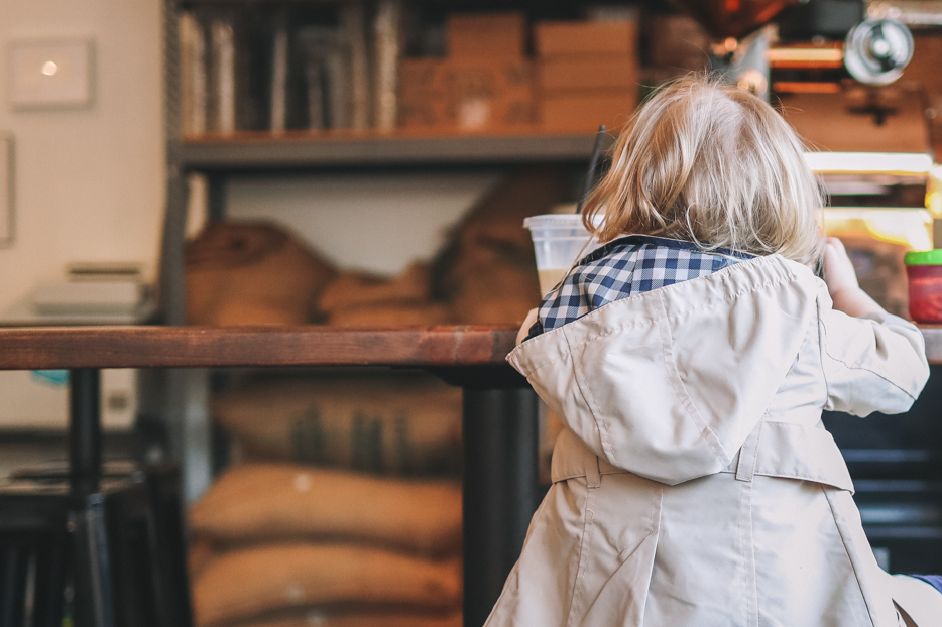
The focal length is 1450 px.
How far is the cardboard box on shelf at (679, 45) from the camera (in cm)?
409.8
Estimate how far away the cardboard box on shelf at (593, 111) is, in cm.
398.6
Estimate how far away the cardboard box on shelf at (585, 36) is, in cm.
395.9
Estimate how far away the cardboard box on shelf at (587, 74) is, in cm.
397.9
